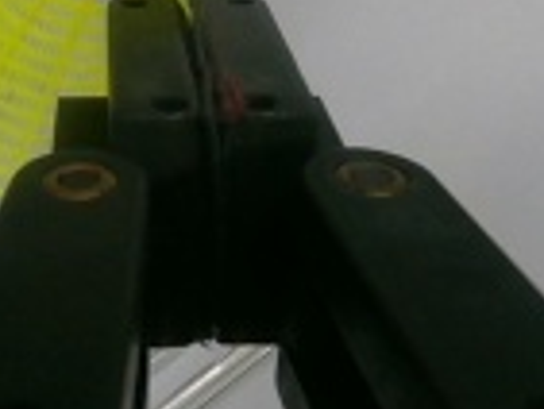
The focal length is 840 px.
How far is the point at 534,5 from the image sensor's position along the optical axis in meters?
0.291

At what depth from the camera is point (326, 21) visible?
0.893 feet

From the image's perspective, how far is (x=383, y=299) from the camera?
2.60 inches

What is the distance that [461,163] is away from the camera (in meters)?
0.294

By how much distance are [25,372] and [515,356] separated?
0.033m

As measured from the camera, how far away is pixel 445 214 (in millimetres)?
78

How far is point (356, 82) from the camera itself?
279 millimetres

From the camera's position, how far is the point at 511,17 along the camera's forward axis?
11.40 inches

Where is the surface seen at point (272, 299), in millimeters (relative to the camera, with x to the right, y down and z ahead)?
(0, 10, 90)

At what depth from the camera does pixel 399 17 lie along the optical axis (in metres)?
0.279

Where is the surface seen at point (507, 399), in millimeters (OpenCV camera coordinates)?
(15, 12, 58)

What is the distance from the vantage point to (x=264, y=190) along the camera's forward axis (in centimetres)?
8.7

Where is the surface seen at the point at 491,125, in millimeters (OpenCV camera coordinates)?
(72, -27, 295)
